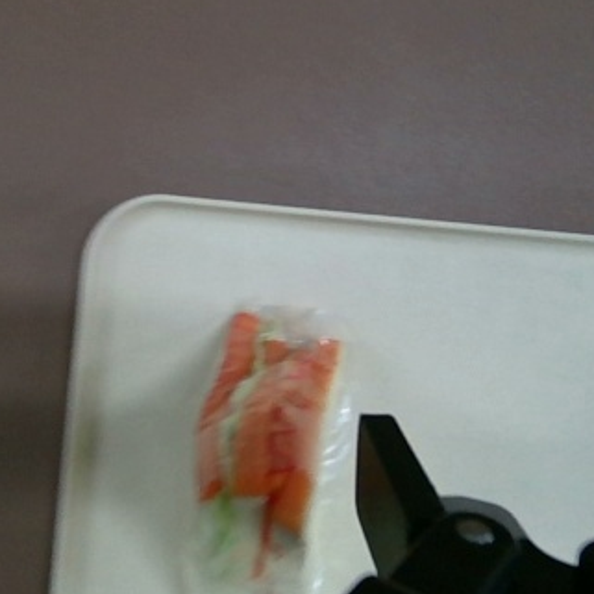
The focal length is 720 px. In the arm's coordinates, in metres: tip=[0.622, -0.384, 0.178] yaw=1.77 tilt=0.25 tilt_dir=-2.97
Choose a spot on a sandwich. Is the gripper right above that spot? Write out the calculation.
Sandwich: at (272, 452)
Where the gripper would land: (175, 338)
Offset right in the image ≈ 0.036 m
Offset up in the image ≈ -0.030 m
Image right, in the arm's axes = (cos(yaw), sin(yaw)) = (cos(1.77), sin(1.77)) = (-0.198, 0.980)
Image up, in the arm's axes = (-sin(yaw), cos(yaw)) = (-0.980, -0.198)
Move = offset right × image right + offset up × image up = 0.036 × (-0.198, 0.980) + (-0.030) × (-0.980, -0.198) = (0.022, 0.041) m
Target = tip + move = (0.622, -0.384) + (0.022, 0.041) = (0.644, -0.343) m
Distance to move = √(0.022² + 0.041²) = 0.047 m
Lined up (within 0.02 m)? 0.047 ≥ 0.02, so no
